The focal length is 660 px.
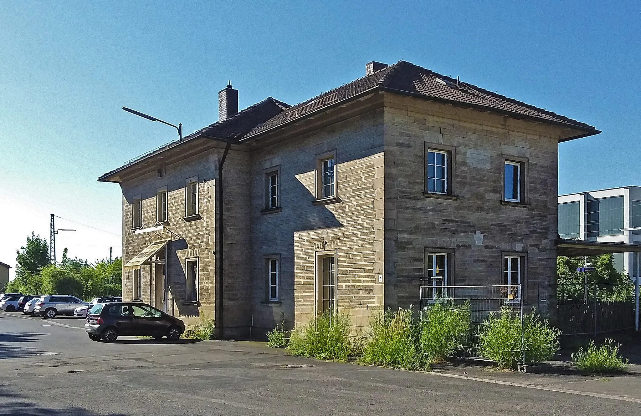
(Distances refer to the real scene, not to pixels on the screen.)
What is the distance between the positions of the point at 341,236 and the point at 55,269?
4395cm

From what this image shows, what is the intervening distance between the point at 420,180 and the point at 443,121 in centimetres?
191

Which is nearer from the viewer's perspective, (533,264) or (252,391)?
(252,391)

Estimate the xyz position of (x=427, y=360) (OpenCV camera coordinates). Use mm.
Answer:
(2378, 3402, 14617)

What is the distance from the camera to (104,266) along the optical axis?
57656mm

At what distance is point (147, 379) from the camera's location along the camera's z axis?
12.8m

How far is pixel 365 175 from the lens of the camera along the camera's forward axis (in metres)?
17.8

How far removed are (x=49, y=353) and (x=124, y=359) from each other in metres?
3.07

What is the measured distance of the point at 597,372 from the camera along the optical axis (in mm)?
14297

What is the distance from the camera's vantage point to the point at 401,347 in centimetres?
1502

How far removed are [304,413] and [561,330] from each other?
12.8 m

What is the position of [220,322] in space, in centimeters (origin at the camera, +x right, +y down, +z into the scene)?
(-345, 395, 2266)

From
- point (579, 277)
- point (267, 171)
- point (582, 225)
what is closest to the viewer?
point (267, 171)

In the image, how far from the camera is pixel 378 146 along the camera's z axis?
17.4m

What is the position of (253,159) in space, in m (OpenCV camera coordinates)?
(-2.39, -1.75, 23.45)

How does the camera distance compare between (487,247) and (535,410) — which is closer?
(535,410)

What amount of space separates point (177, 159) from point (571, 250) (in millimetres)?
14898

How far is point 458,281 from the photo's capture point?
59.6ft

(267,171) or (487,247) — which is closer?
(487,247)

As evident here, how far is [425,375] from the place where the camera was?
44.4 ft

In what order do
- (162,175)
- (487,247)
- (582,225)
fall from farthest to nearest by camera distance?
(582,225) > (162,175) > (487,247)

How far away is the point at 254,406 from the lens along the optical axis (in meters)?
9.86

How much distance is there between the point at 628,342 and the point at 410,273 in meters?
8.66
